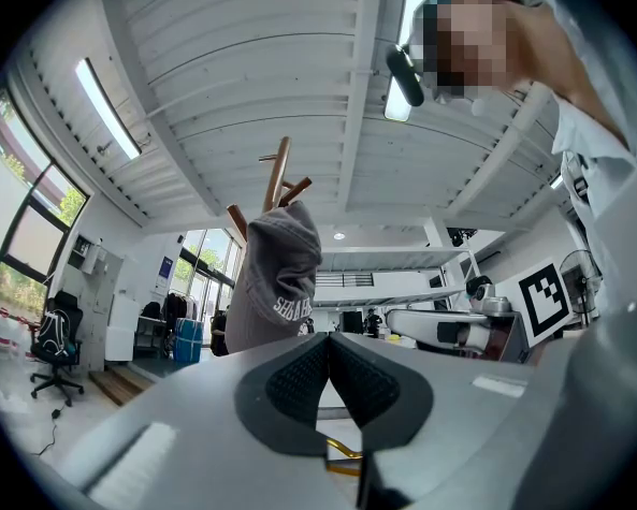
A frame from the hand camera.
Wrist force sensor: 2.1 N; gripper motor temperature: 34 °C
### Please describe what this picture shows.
A wide-angle view from a gripper shows its dark jaws in front of a wooden stand holding a grey fabric item, inside a bright workspace with a white ceiling, large windows, an office chair and a partly visible person.

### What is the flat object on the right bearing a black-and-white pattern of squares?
It is a panel displaying a square fiducial marker.

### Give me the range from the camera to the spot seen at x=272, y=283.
0.20 metres

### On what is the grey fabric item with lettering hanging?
On a wooden stand with pegs

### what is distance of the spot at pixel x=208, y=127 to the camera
1.23 metres

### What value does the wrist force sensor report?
2.1 N

